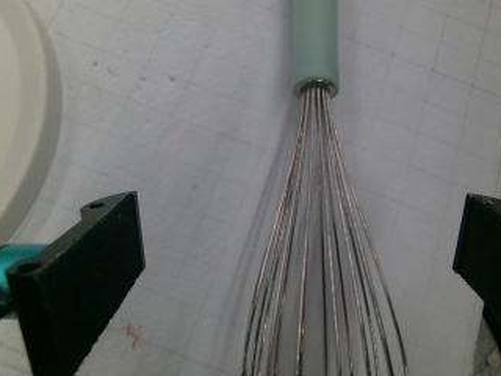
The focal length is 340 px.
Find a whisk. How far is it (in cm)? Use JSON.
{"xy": [323, 331], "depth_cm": 14.9}
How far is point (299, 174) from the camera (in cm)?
16.5
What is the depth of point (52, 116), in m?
0.16
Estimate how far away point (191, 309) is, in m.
0.15
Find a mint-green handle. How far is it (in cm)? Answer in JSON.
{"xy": [312, 71], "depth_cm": 14.8}
